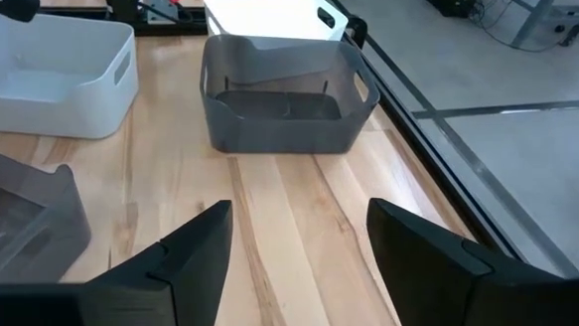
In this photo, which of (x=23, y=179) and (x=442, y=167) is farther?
(x=442, y=167)

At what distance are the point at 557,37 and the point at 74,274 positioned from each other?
399.1cm

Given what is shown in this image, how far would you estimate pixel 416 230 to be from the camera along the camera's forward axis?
8.4 cm

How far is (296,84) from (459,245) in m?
0.425

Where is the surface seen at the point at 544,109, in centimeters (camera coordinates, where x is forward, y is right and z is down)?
(218.6, 168.7, -35.1)

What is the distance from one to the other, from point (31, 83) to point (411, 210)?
0.508 m

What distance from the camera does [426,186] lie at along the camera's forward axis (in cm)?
39.1

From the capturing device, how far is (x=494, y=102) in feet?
7.093

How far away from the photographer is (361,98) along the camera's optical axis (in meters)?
0.404

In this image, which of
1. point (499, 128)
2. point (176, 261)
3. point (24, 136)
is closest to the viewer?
point (176, 261)

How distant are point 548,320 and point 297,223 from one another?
0.286 meters

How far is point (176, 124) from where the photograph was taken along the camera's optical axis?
1.323 feet

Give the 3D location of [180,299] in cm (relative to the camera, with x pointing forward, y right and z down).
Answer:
(6.2, -2.1, 2.7)

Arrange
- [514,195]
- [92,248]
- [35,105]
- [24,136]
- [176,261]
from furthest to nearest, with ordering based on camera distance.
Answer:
[514,195] → [24,136] → [35,105] → [92,248] → [176,261]

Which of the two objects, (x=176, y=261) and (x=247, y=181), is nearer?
(x=176, y=261)

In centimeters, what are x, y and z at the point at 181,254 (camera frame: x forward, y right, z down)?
(6.8, -2.3, 2.0)

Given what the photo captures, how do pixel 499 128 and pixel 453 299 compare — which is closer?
pixel 453 299

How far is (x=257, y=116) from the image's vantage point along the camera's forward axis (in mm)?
434

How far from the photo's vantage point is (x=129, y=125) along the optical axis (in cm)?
39.1

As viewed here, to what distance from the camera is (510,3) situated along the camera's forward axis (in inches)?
113.44

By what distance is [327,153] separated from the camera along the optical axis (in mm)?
404

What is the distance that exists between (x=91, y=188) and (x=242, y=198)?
0.156m

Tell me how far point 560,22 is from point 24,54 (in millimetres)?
3868
